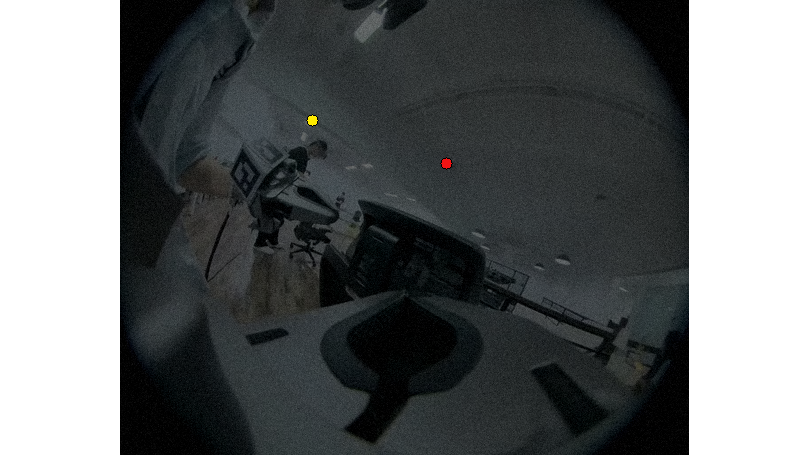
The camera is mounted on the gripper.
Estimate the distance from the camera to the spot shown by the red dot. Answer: 3.3 metres
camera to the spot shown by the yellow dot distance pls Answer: 1.6 metres
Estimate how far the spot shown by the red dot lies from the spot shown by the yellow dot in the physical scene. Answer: 3.1 metres
